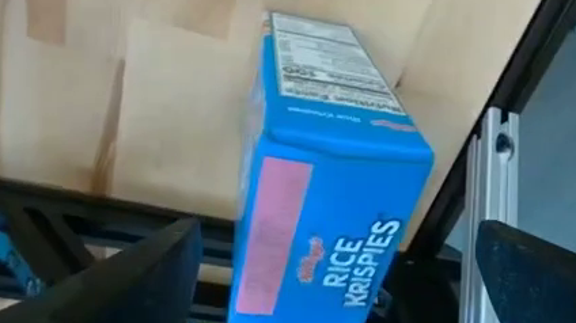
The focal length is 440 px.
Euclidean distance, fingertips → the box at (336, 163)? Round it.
Something like 2 cm.

